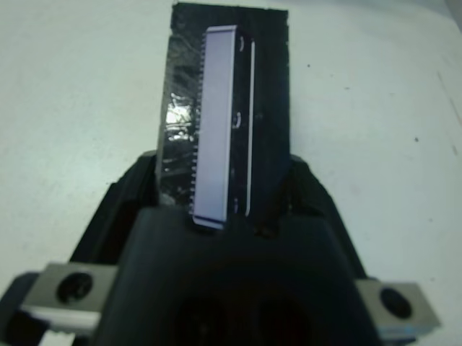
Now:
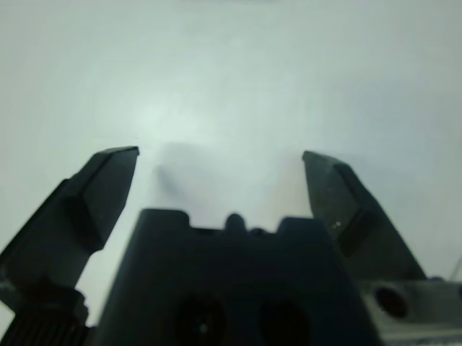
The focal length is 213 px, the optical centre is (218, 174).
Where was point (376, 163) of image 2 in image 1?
out of view
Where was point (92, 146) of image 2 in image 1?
out of view
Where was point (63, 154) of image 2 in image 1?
out of view
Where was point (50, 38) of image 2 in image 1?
out of view
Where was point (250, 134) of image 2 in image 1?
out of view
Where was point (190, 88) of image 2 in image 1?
out of view
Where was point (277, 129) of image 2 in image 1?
out of view
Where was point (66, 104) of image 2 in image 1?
out of view
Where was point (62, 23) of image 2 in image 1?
out of view
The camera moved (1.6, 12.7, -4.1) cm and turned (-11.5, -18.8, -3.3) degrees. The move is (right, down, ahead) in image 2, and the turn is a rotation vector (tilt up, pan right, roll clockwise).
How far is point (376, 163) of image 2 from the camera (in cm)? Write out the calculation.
Match in image 1: out of view, so can't triangulate
Depth by eye ~ 11.9 cm
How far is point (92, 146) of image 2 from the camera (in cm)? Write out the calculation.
Match in image 1: out of view, so can't triangulate
Depth by eye ~ 15.4 cm
